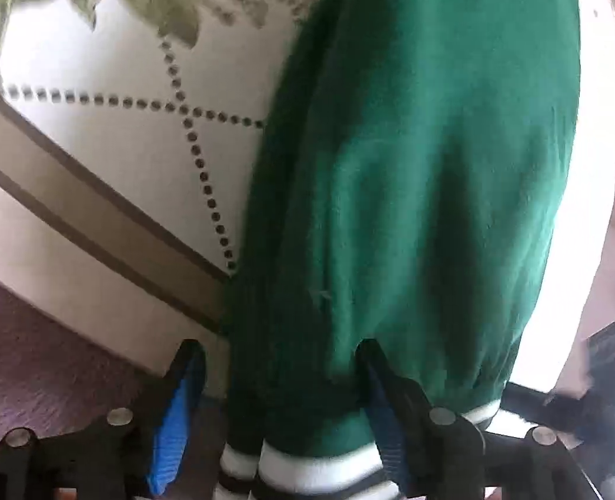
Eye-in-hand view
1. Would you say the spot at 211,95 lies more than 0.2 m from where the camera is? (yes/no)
No.
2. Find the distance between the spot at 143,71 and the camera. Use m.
Somewhere near 0.104 m.
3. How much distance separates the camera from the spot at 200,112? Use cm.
Somewhere near 11.9 cm.
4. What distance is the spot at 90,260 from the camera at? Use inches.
I'd say 4.2 in.
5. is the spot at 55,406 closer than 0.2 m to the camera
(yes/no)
Yes.
